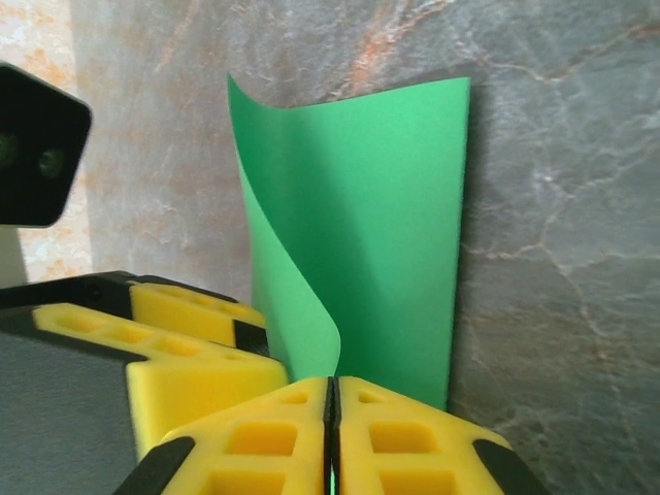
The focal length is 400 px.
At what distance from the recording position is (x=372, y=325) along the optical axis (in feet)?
0.319

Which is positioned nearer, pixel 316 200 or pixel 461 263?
pixel 461 263

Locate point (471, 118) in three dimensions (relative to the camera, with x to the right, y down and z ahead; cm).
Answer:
(2.6, -2.4, 7.7)

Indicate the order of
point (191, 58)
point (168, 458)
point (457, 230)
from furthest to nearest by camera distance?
point (191, 58) > point (457, 230) > point (168, 458)

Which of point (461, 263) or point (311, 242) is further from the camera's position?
point (311, 242)

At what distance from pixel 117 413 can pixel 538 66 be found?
4.01 inches

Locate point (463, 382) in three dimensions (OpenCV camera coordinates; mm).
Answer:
(27, 29, 84)

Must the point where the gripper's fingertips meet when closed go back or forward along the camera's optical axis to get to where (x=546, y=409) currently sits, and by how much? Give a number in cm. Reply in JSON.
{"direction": "back", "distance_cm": 2.3}

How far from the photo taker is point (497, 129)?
7.3 centimetres

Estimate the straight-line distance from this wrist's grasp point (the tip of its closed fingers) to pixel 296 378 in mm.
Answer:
15

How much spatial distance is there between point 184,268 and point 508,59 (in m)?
0.198

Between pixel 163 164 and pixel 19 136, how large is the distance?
126 millimetres

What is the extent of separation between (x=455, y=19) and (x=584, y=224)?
46 millimetres

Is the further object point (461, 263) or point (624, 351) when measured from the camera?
point (461, 263)

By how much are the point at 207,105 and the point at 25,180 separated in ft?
0.263

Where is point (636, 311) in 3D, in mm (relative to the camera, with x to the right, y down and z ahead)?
(44, 10, 58)

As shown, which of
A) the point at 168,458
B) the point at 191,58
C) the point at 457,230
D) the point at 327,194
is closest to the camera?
the point at 168,458

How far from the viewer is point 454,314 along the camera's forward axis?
84 mm

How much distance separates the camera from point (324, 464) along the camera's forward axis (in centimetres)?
6.5

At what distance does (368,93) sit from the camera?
0.321 ft

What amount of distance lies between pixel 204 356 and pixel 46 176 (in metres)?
0.083

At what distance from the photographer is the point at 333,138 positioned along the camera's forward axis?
10.5 centimetres

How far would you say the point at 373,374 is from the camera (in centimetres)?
9.8

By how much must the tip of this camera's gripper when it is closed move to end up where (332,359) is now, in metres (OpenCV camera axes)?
(-0.001, -0.007, 0.005)

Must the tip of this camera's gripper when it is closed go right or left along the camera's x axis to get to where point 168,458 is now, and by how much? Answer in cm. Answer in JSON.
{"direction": "left", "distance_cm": 2.5}

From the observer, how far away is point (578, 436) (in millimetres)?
67

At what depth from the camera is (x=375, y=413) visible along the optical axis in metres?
0.072
